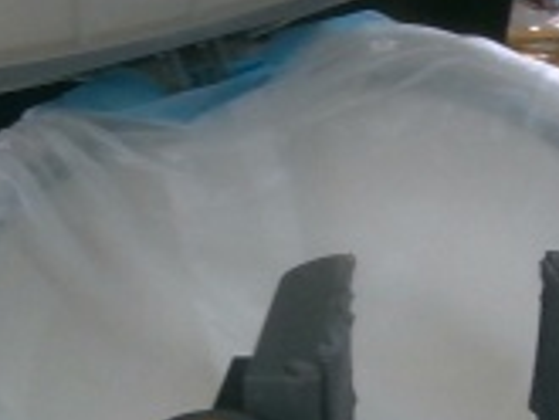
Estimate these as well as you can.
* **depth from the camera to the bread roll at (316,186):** Bread roll not visible.
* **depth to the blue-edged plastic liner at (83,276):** 9.4 inches.
